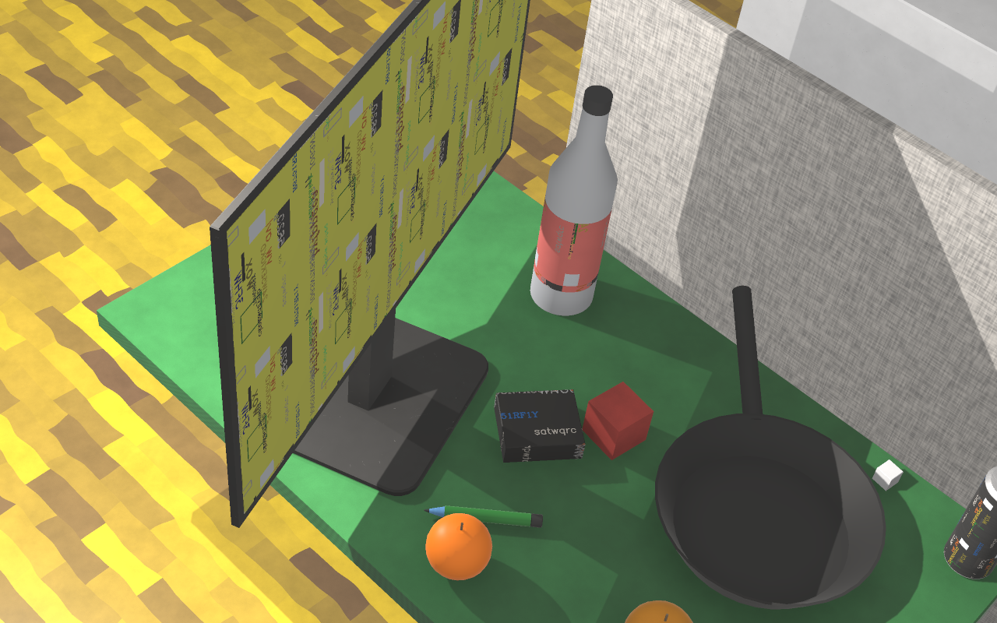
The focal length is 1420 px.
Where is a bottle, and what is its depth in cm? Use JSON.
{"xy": [576, 213], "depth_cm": 155.2}
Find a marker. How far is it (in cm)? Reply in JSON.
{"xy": [492, 515], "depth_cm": 145.4}
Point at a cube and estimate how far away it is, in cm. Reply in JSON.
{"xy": [617, 420], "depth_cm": 150.7}
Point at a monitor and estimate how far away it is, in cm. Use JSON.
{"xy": [359, 255], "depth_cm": 128.6}
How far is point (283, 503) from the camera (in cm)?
252.2
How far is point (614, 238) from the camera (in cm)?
228.4
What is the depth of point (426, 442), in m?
1.513
